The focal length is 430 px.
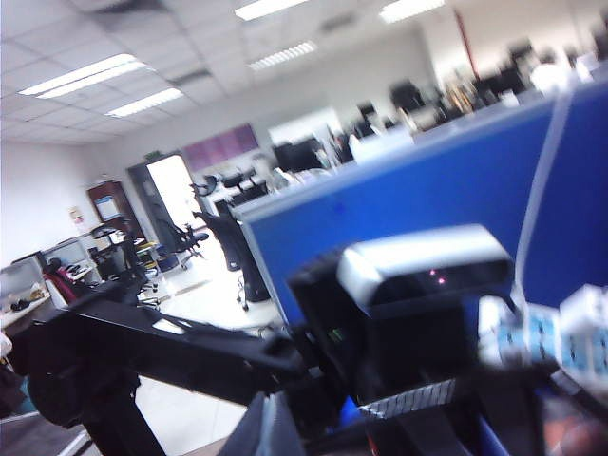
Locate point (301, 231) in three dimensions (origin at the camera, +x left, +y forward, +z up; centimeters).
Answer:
(1.1, 59.7, -0.6)

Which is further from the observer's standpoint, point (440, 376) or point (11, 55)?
point (11, 55)

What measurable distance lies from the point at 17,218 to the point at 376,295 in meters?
6.163

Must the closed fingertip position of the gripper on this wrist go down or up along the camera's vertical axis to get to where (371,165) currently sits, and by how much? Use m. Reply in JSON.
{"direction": "up", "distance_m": 0.121}

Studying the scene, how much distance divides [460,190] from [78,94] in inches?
226.31

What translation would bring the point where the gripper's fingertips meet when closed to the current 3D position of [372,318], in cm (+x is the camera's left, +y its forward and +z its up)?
(-3.8, 10.2, -0.5)

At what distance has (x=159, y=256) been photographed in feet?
21.240

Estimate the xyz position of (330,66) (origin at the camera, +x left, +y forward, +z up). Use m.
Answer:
(-0.312, 6.543, 2.427)

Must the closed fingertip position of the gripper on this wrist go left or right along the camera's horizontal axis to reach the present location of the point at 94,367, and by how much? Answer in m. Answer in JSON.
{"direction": "left", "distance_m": 0.196}

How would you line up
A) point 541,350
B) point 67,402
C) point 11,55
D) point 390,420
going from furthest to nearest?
point 11,55
point 541,350
point 67,402
point 390,420

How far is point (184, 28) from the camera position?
4.590m

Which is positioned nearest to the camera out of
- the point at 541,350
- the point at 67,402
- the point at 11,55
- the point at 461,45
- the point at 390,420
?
the point at 390,420

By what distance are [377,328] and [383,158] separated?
1.394 ft

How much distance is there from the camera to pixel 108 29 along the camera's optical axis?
4105 millimetres

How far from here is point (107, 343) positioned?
1.295 feet

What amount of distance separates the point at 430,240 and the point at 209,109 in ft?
22.524

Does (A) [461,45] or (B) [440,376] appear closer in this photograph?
(B) [440,376]

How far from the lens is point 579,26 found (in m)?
5.648

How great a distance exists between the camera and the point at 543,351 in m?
0.594

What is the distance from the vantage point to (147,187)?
6.599m

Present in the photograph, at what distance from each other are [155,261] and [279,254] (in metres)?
6.224

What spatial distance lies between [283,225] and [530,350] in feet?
1.237

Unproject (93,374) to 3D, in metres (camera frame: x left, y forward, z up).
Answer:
(0.208, 0.419, -0.143)

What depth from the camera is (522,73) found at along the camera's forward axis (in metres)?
5.597

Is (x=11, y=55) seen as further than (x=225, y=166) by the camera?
No

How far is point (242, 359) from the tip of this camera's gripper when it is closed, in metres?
0.250

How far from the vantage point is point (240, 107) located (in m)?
6.641
